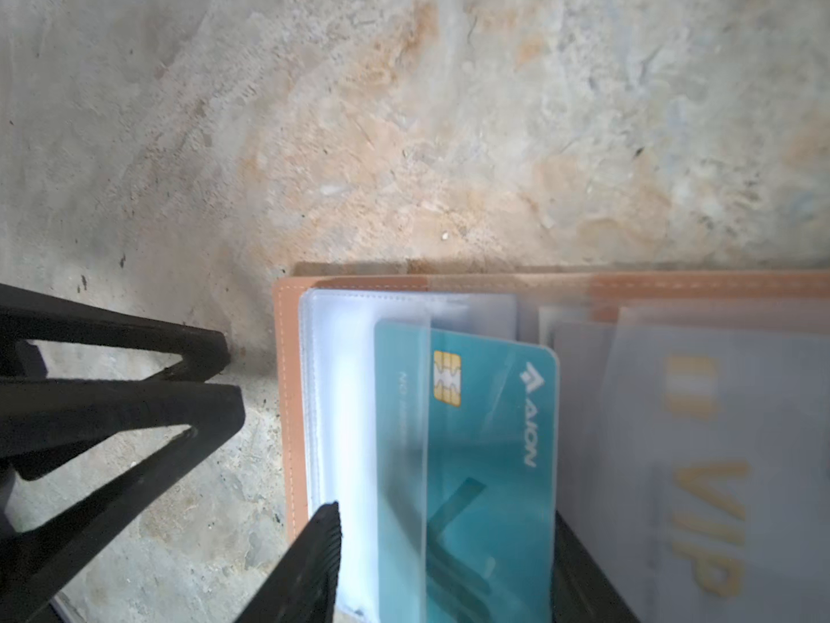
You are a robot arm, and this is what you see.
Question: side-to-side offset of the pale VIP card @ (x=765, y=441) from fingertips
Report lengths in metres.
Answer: 0.063 m right, roughly.

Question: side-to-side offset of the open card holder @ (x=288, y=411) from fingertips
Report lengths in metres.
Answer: 0.056 m left, roughly.

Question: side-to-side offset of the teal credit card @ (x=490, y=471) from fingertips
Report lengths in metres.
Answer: 0.011 m right, roughly.

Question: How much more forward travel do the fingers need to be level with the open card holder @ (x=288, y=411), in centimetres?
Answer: Around 5.0 cm forward.

